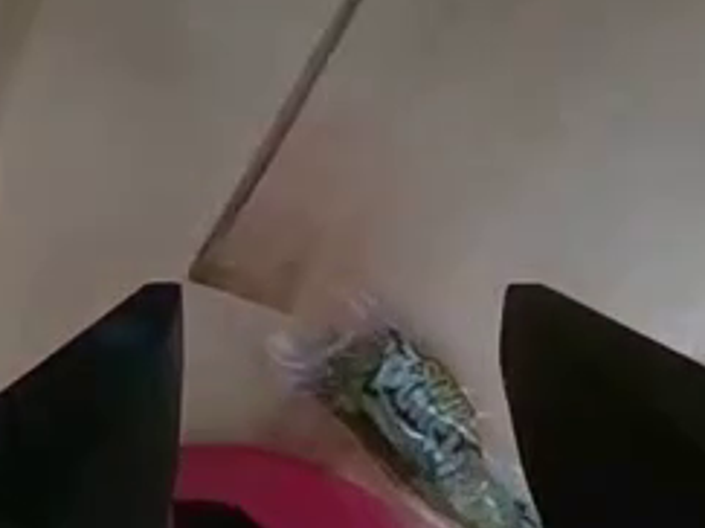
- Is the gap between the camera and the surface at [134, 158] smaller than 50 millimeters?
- No.
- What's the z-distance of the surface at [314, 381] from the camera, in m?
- Approx. 0.164 meters.
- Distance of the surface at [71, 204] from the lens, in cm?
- Approx. 13.5 centimeters.
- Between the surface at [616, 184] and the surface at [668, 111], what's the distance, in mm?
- Approx. 14 millimeters.
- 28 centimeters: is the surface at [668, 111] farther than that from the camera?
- No.
